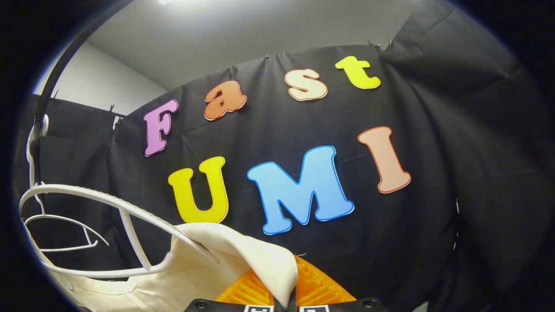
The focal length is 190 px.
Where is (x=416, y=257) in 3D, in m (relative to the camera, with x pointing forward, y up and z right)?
(0.474, -0.454, 0.582)

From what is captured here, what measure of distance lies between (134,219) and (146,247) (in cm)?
18.6

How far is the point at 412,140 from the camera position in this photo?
0.62 meters

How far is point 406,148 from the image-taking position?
2.028ft

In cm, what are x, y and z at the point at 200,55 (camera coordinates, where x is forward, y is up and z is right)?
(201.5, 162.4, -107.2)

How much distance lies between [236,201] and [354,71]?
0.90 metres

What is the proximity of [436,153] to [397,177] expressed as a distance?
265 mm

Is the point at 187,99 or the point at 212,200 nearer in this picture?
the point at 212,200

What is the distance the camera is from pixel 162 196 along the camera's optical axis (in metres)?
0.74

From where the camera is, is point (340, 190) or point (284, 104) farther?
point (284, 104)

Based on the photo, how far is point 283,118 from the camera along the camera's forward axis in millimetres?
750

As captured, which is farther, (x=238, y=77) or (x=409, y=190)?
(x=238, y=77)

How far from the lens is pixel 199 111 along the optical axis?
0.85 metres

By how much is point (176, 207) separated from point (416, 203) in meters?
1.03

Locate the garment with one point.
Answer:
(238, 252)

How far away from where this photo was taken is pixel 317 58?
85.2 cm

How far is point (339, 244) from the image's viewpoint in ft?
1.81

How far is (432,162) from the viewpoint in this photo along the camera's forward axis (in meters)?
0.57
